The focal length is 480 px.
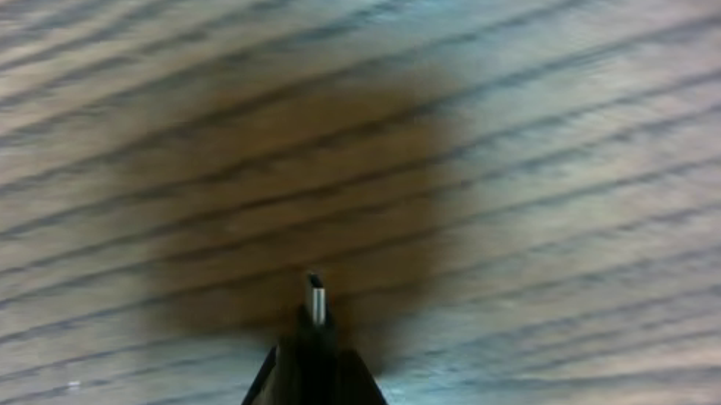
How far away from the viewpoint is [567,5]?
3.48 inches

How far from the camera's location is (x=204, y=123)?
3.56 inches

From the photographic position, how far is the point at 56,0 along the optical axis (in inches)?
3.33

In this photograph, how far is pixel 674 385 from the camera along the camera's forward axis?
0.11 meters

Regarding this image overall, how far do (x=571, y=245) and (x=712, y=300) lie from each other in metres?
0.03

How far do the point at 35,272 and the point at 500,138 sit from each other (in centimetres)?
9.8

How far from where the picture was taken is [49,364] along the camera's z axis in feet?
0.33

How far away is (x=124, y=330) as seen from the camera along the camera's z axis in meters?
0.10

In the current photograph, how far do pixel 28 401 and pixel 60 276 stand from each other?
0.03m

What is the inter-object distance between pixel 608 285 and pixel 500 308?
0.073ft

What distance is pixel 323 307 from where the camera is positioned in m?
0.10

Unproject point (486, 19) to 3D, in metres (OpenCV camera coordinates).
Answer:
(0.023, -0.034, 0.088)

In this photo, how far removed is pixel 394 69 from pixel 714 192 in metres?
0.07

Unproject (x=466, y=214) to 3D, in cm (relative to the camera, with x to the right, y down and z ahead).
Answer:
(2.1, 0.2, 9.6)

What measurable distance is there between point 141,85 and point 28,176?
0.03m

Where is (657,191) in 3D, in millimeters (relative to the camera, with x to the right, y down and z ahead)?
(58, -2, 96)

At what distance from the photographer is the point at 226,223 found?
9.5 centimetres

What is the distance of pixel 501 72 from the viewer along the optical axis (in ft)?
0.30
